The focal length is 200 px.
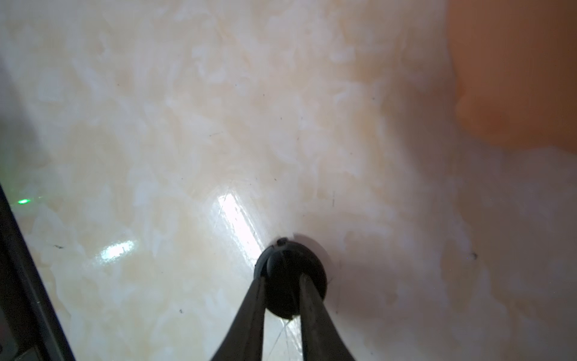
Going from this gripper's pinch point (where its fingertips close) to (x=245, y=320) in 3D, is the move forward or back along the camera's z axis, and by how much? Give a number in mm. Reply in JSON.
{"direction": "back", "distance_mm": 27}

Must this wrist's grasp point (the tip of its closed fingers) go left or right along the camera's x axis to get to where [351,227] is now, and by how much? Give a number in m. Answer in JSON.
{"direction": "right", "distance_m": 0.034}

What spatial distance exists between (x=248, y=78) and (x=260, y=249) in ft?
0.28

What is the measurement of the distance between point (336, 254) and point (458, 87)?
9.1cm

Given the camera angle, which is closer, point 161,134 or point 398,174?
point 398,174

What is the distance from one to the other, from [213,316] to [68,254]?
105mm

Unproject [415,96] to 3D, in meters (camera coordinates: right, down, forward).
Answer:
(0.063, -0.034, 0.094)

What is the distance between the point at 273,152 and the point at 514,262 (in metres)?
0.12

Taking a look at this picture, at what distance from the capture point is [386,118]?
0.317 ft

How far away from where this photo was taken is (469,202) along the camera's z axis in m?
0.09

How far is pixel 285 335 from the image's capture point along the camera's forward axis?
10.5 centimetres

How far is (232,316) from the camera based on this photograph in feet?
0.36

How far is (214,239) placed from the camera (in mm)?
112

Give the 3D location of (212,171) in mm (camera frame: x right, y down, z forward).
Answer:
(-38, -1, 113)

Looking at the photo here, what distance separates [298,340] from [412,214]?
0.08 m

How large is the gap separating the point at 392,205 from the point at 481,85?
0.204 feet

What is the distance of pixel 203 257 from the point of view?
0.373 feet

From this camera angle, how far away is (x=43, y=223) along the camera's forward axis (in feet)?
0.44

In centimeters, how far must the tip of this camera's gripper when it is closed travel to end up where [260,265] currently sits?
1.5

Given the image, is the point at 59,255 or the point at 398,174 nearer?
the point at 398,174

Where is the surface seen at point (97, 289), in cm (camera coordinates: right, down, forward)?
(-11.5, 6.8, 12.7)

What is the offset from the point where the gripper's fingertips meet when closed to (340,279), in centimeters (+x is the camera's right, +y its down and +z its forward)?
(2.9, -0.2, 0.5)

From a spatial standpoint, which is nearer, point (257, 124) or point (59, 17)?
point (257, 124)

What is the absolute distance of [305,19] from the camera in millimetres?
103

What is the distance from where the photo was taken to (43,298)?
13.3 centimetres
